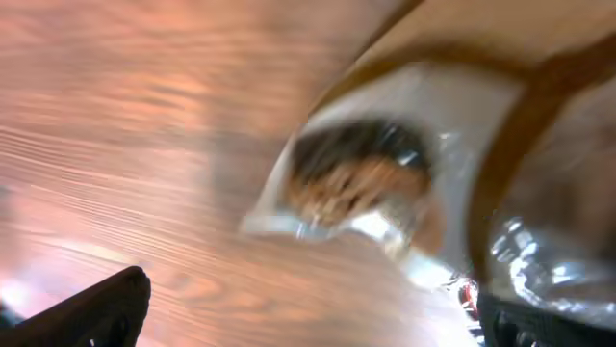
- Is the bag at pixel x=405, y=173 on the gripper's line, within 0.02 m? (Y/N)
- N
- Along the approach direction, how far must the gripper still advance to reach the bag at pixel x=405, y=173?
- The bag at pixel x=405, y=173 lies ahead of the gripper tips, along the gripper axis, by 0.9 cm.
